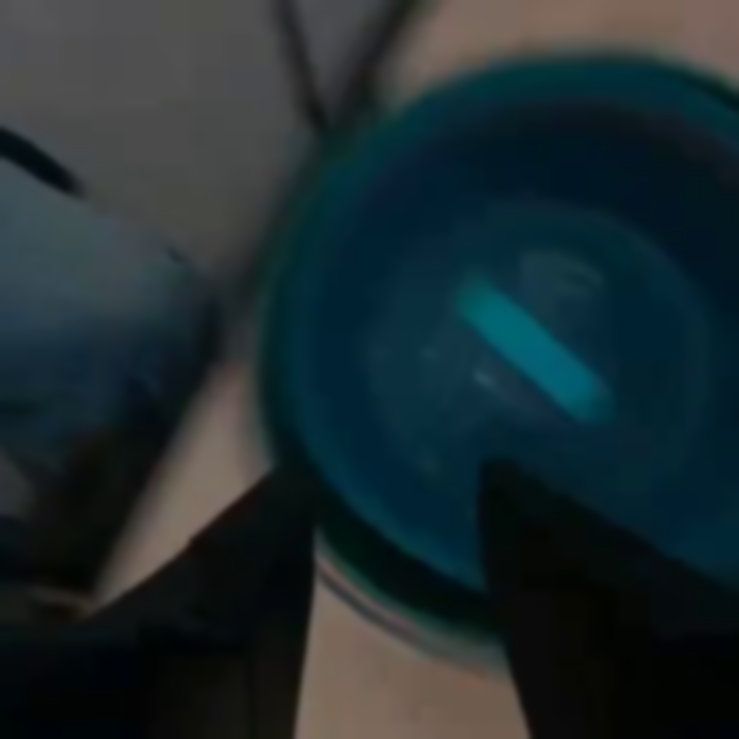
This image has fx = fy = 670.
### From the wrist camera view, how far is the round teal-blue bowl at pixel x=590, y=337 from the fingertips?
9.8 centimeters

